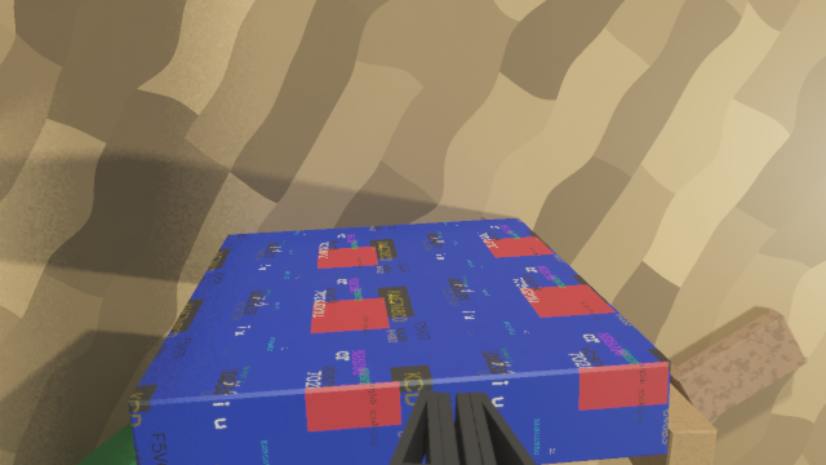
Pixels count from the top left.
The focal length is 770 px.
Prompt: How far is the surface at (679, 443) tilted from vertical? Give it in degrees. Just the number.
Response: 90

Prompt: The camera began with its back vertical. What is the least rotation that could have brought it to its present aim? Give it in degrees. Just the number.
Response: 76

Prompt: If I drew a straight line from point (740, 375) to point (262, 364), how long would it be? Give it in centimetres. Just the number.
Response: 24

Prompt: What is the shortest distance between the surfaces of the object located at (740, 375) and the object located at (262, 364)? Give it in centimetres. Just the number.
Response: 9

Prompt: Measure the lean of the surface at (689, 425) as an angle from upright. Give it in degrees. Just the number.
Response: 2

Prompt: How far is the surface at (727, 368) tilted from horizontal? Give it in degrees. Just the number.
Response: 0

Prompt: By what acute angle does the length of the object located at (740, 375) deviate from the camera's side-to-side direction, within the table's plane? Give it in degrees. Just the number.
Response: 32

